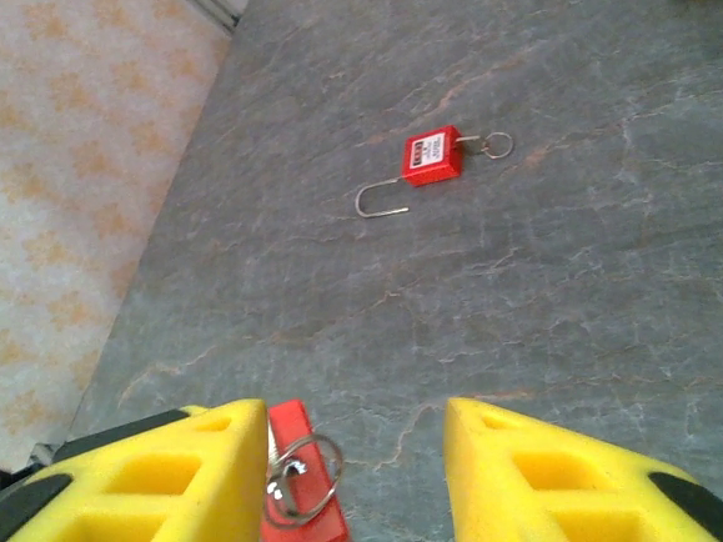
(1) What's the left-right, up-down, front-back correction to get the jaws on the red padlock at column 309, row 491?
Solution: 0.5 inches to the left; 1.6 inches down; 0.6 inches forward.
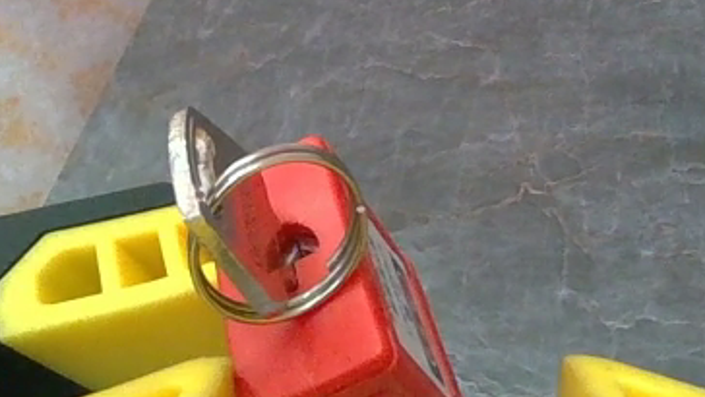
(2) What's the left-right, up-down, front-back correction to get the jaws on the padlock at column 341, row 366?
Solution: 0.3 inches to the left; 0.2 inches up; 0.1 inches back.
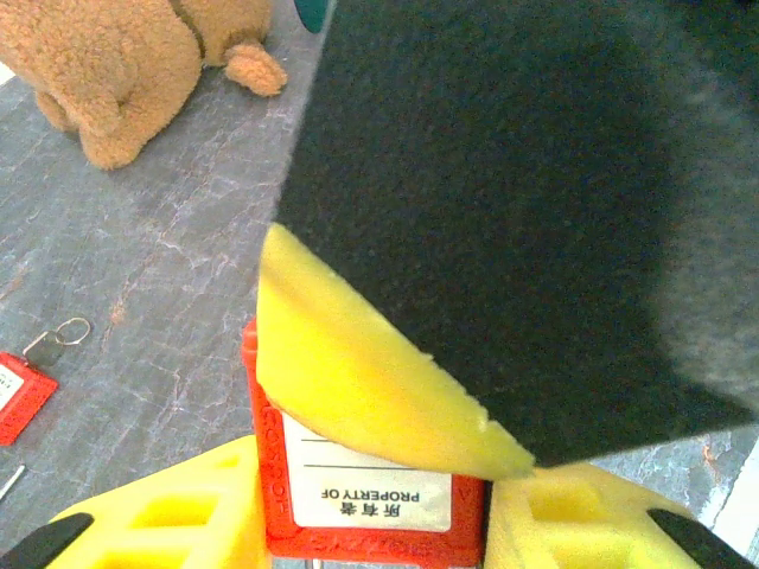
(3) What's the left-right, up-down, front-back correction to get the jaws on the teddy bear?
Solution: 7.8 inches to the left; 2.7 inches up; 11.9 inches forward.
